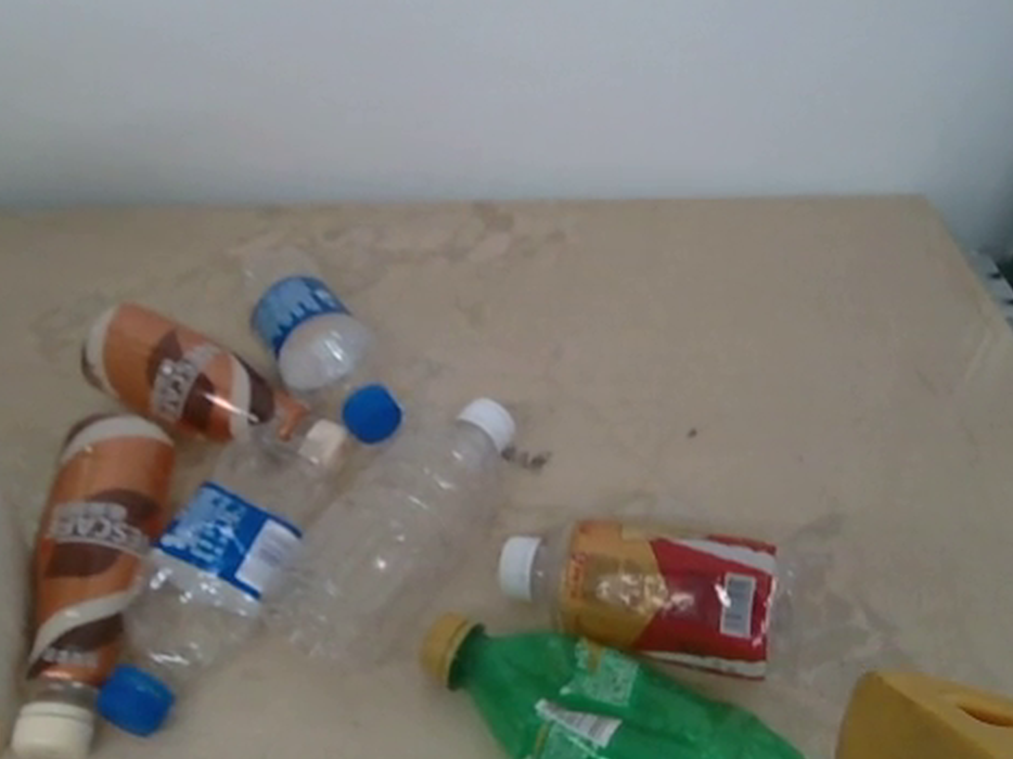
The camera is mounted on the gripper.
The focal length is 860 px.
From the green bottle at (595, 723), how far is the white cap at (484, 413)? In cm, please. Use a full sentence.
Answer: The distance of the green bottle at (595, 723) from the white cap at (484, 413) is about 17.3 cm.
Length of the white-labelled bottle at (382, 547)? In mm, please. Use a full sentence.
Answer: At its longest, the white-labelled bottle at (382, 547) measures roughly 161 mm.
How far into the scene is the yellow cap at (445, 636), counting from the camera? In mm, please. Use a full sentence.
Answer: Looking through the camera, the yellow cap at (445, 636) is about 381 mm away.
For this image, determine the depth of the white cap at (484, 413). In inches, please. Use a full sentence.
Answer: From the viewpoint of this photo, the white cap at (484, 413) is 17.9 in away.
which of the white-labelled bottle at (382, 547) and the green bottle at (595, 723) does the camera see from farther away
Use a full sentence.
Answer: Depth comparison of the white-labelled bottle at (382, 547) and the green bottle at (595, 723): the farther is the white-labelled bottle.
